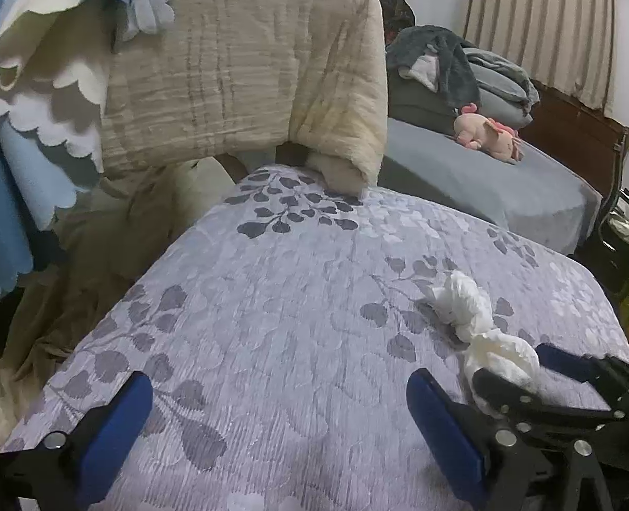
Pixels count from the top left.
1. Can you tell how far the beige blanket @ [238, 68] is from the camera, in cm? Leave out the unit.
31.8
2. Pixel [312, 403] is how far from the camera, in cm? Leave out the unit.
16.9
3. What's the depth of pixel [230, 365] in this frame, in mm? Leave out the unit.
179
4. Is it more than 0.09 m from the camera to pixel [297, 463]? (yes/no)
Yes
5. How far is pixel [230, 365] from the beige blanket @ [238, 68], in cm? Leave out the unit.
32.2
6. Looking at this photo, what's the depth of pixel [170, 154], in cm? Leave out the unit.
33.9
